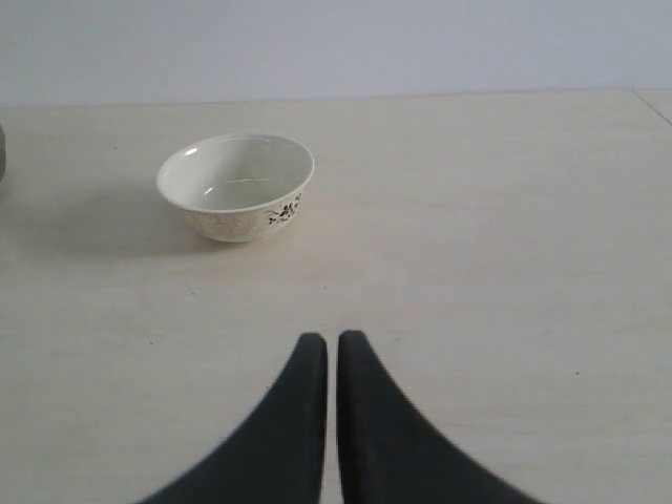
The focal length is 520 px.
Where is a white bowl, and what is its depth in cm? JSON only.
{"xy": [236, 186], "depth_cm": 47.2}
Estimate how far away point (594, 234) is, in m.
0.428
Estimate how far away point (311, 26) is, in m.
0.618
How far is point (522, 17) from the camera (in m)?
0.618
